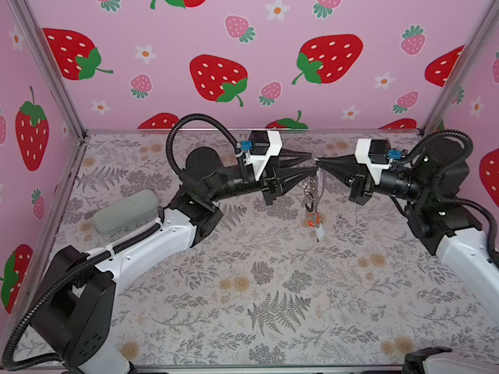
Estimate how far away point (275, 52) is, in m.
1.063
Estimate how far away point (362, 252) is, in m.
0.963
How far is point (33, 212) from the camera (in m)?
1.008
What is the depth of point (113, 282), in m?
0.452
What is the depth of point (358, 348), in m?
0.815
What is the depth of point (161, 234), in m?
0.557
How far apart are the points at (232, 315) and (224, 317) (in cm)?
1.8
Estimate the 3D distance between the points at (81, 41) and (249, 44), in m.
0.473
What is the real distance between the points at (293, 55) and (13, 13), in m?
0.743
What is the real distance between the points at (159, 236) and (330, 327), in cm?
52.1
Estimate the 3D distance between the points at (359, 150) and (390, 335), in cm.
51.5
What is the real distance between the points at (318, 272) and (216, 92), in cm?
62.4
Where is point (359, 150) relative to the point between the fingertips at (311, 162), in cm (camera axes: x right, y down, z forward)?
5.4, -1.8, -9.1
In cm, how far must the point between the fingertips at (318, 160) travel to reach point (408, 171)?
15.2
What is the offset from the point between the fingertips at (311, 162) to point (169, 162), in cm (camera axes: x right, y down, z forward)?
-24.0, 0.0, -9.5
